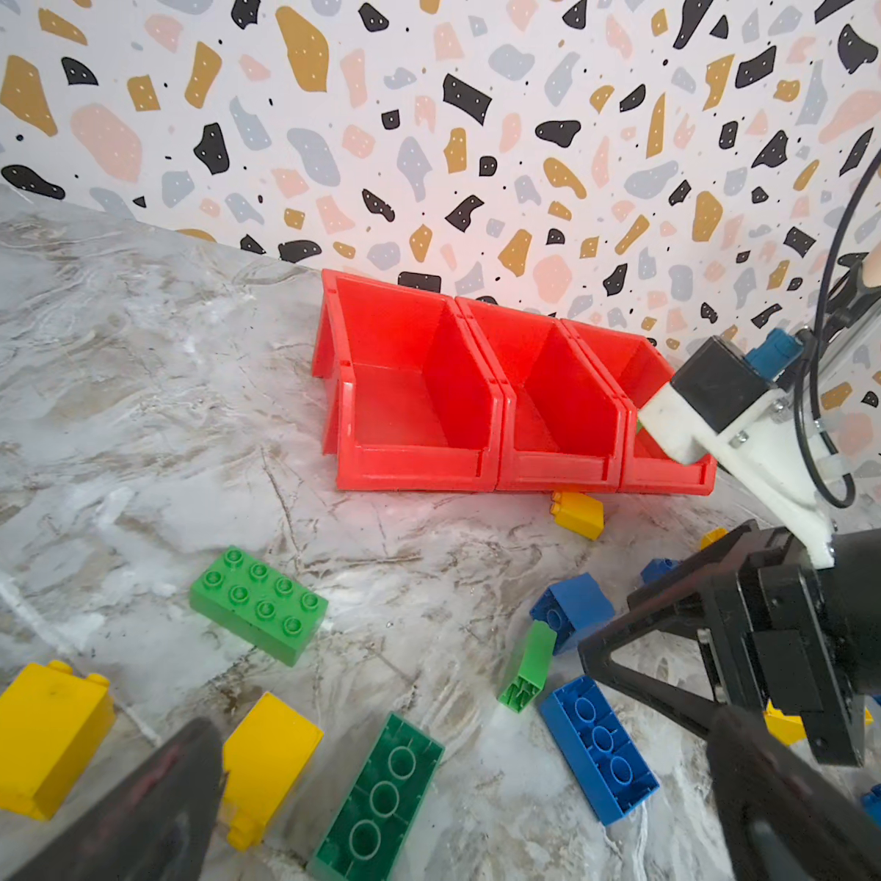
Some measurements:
Query: Answer with one object name: which is farther from the gripper's fingertips, the green brick at column 244, row 595 or the green lego at column 362, row 846?
Result: the green brick
Query: Considering only the image, should the yellow brick at column 28, row 747 be slid left or right to align with the gripper?
Result: right
Query: Is the blue lego at column 616, row 778 located at a straight-line distance of at most 9.5 cm from the gripper's fingertips? Reply YES or NO.
Result: NO
Query: To get to the yellow brick at column 28, row 747, what vertical direction in the photo does the green brick at column 244, row 595 need to move in?
Result: down
